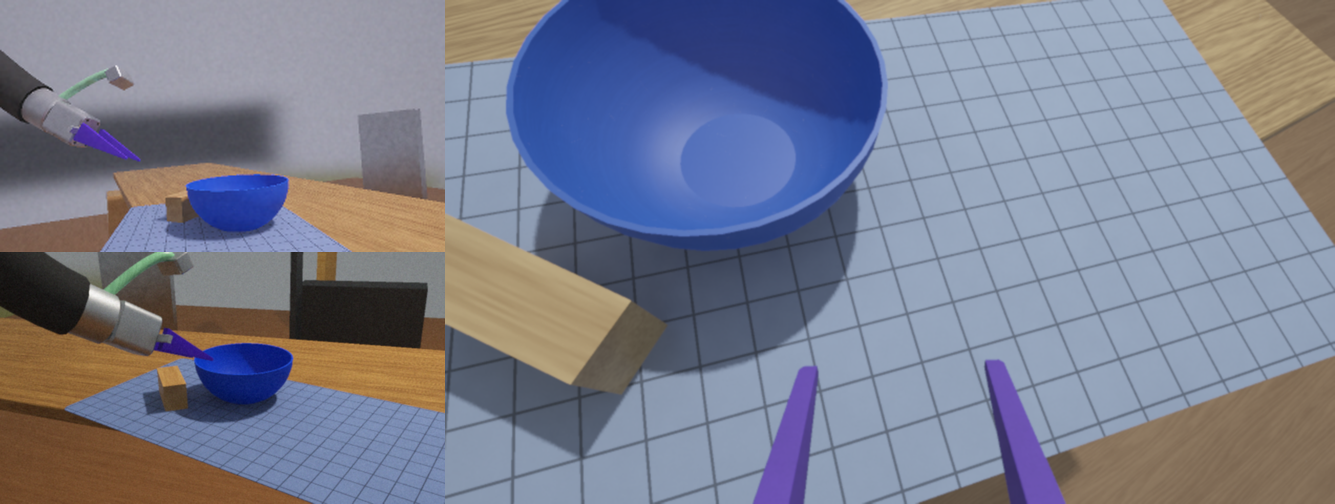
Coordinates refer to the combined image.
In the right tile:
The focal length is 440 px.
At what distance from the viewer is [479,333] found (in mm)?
198

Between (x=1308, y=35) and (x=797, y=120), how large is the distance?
2.521 meters

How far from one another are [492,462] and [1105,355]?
34.9cm

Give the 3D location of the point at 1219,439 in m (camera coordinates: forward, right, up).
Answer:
(1.133, 0.858, -0.490)

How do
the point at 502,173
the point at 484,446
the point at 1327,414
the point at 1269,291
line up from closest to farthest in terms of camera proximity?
the point at 484,446, the point at 502,173, the point at 1269,291, the point at 1327,414

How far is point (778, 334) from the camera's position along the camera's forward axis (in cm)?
26.3

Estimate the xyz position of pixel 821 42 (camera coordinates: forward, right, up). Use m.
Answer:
(0.293, -0.045, 0.141)

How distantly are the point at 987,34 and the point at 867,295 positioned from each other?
264 mm

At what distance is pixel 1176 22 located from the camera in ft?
1.379

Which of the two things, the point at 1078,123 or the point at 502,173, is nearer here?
the point at 502,173

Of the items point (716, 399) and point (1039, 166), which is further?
point (1039, 166)

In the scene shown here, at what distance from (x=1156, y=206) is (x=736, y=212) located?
1.005 feet

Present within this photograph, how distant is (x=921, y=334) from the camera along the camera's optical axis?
10.74 inches

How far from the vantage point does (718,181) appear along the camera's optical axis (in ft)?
0.963

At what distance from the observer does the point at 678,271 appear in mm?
271

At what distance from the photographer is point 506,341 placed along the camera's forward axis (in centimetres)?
19.8

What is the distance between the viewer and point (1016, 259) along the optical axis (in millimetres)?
301
